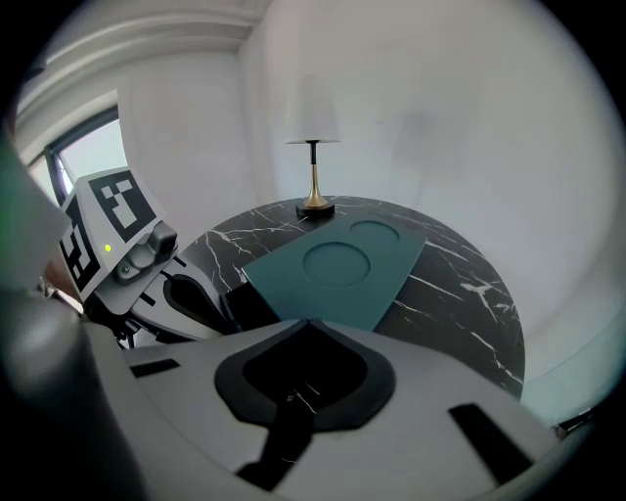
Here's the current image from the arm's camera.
the lamp at (314, 161) depth:
397 mm
point (222, 174) depth:
1129 mm
point (204, 195) depth:
1087 mm
point (448, 270) depth:
233 mm
point (288, 260) depth:
178 mm
point (319, 172) depth:
721 mm
distance point (448, 270) to point (319, 172):
699 mm
